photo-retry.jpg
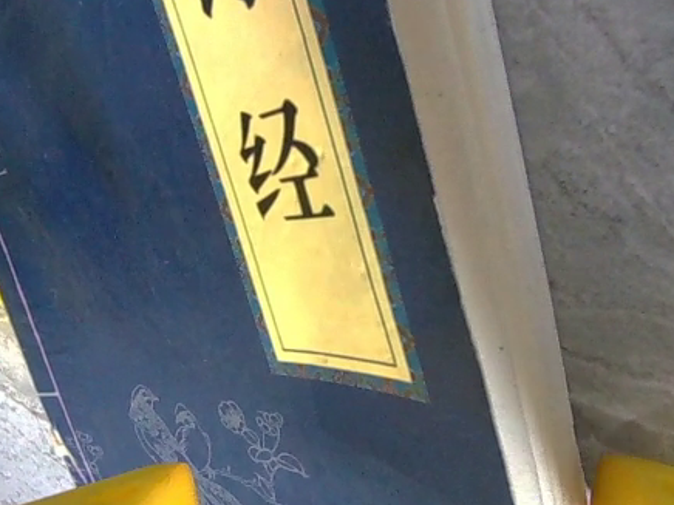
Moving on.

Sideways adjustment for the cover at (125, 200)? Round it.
Close to 5 cm to the left.
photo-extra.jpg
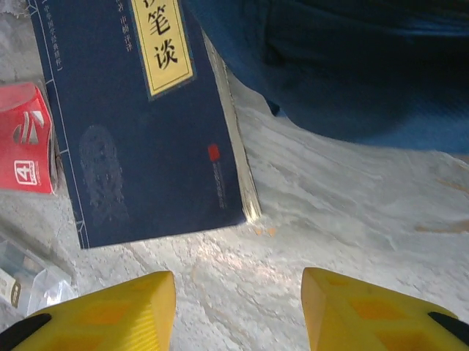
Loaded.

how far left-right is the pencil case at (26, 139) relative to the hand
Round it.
About 16 cm to the left.
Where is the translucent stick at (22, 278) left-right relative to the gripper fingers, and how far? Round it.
From here, 16 cm to the left.
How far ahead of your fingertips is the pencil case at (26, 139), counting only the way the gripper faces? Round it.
The pencil case at (26, 139) is 13 cm ahead.
